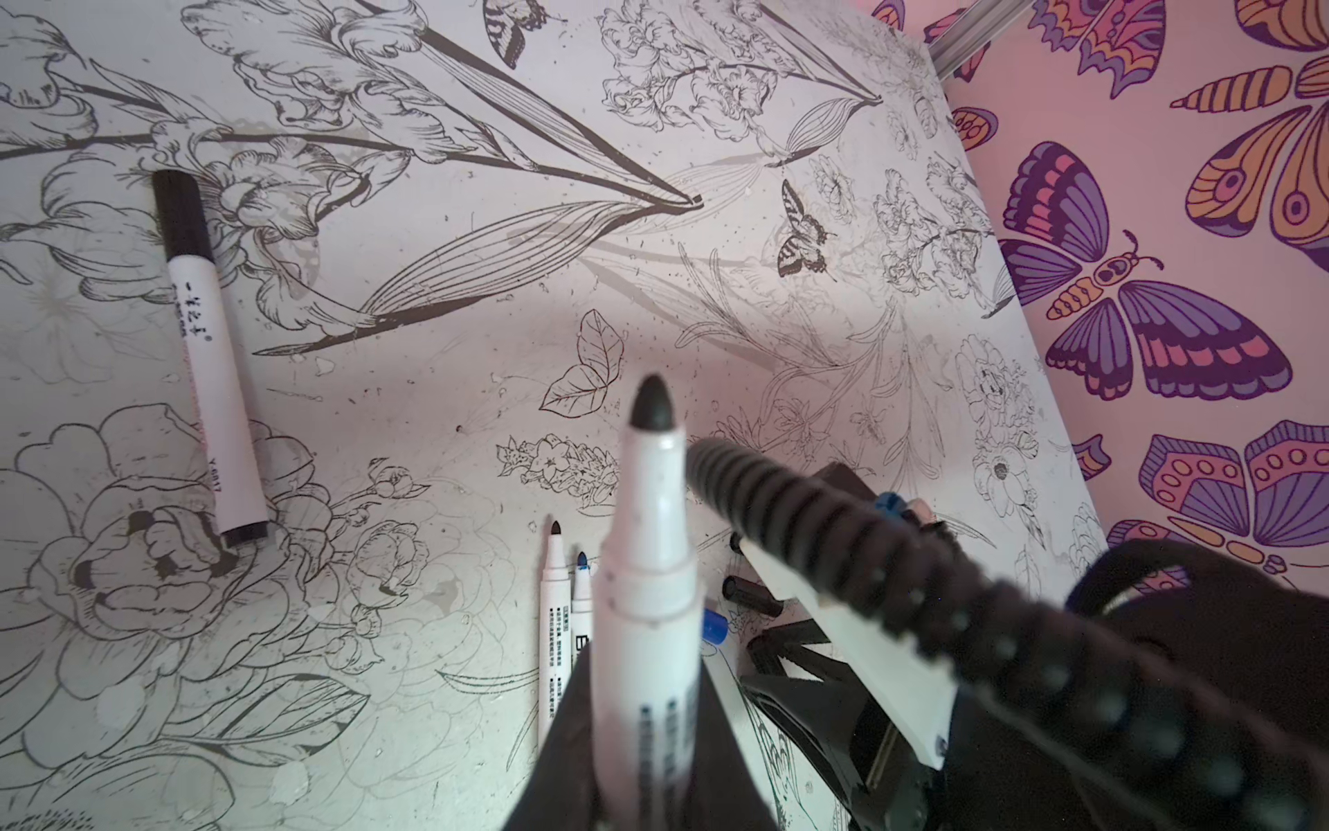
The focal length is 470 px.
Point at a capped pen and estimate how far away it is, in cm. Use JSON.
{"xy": [205, 345], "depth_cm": 17.0}
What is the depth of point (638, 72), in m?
0.335
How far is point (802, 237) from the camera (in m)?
0.379
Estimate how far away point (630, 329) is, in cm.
27.6
